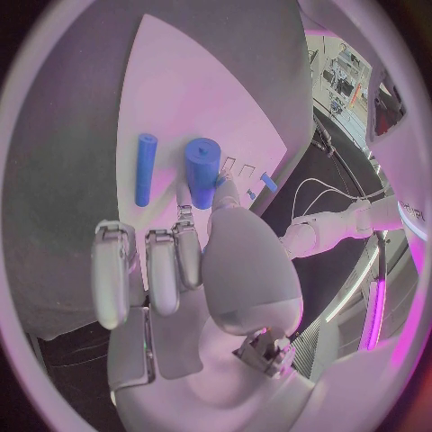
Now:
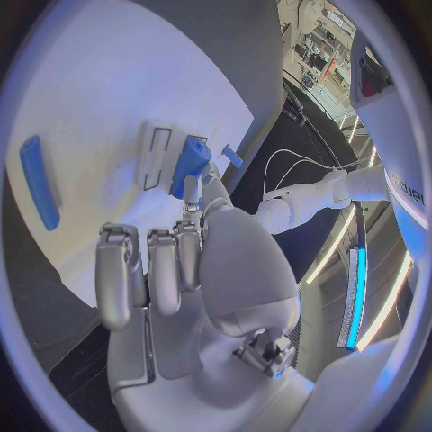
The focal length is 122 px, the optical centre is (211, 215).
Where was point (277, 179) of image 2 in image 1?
[305, 206]
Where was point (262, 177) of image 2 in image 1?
[291, 203]
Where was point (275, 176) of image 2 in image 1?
[304, 203]
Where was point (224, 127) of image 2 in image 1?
[264, 156]
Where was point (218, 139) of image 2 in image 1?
[259, 165]
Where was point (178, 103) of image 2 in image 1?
[240, 137]
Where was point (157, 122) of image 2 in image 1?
[226, 148]
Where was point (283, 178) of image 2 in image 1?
[311, 205]
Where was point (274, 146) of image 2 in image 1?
[304, 175]
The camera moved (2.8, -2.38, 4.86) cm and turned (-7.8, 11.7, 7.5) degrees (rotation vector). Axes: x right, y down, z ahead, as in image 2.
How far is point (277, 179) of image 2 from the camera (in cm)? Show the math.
Same point in image 1: (305, 206)
Lens distortion: too large to triangulate
Estimated depth ≈ 66.7 cm
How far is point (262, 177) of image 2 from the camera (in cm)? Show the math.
Same point in image 1: (291, 203)
Lens distortion: too large to triangulate
Estimated depth ≈ 70.6 cm
